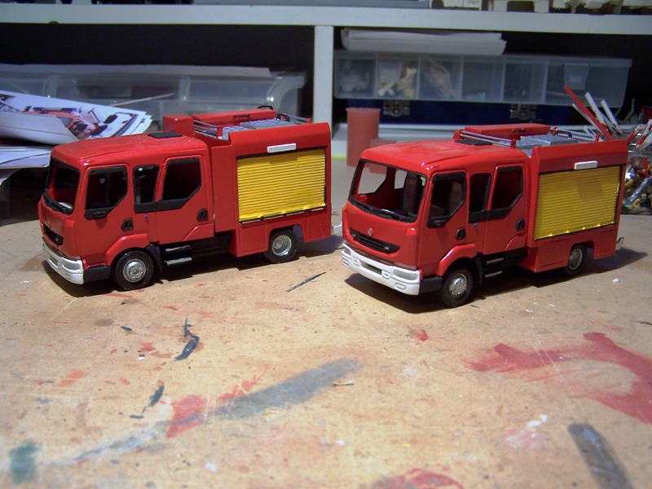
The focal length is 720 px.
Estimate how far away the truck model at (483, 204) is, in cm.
34.4
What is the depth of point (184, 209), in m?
0.326
